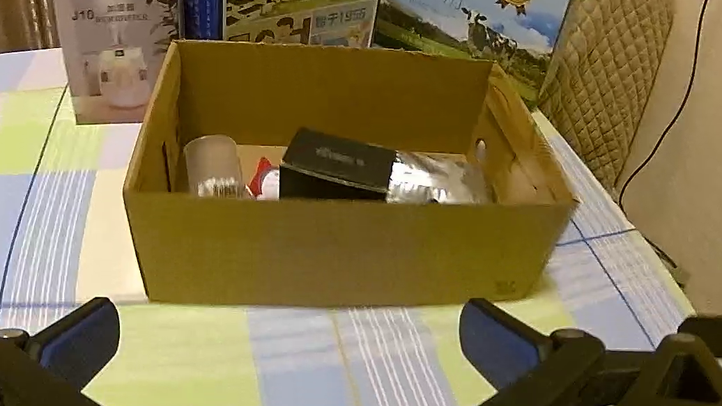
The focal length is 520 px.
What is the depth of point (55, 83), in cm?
64.4
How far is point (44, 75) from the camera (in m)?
0.66
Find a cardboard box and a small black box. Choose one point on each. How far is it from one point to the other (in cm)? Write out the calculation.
Cardboard box: pixel (201, 249), depth: about 36.7 cm
Small black box: pixel (329, 167), depth: about 36.5 cm
Gap in the image plane: about 10.9 cm
Depth gap = 36.7 - 36.5 = 0.2 cm
Straight-line distance = sqrt(gap in the image plane^2 + depth gap^2) = sqrt(10.9^2 + 0.2^2) = 10.9 cm
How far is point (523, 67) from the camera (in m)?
0.64
